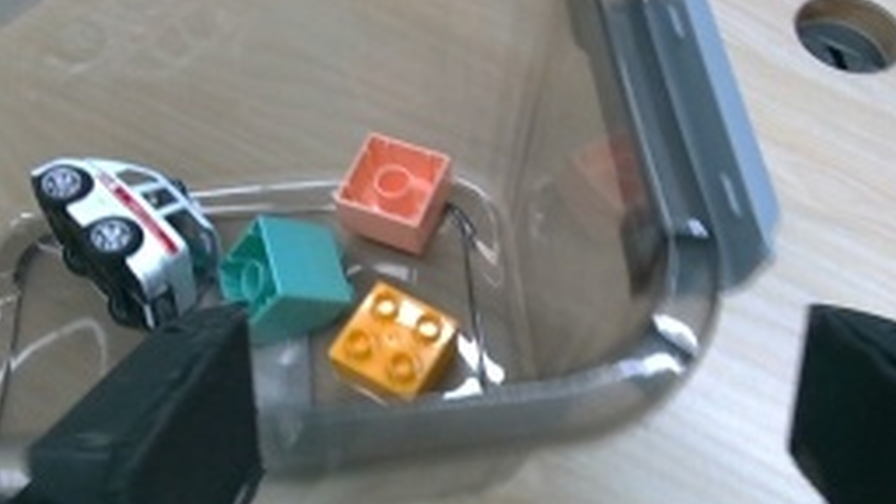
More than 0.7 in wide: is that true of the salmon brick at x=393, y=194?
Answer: Yes
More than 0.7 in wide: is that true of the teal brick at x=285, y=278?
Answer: Yes
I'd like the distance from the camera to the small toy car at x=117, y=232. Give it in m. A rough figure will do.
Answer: 0.24 m
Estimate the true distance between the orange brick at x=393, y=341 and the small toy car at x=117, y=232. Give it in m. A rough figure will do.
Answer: 0.09 m
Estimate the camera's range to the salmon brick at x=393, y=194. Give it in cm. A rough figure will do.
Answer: 27 cm
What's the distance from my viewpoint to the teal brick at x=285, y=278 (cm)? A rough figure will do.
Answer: 25 cm
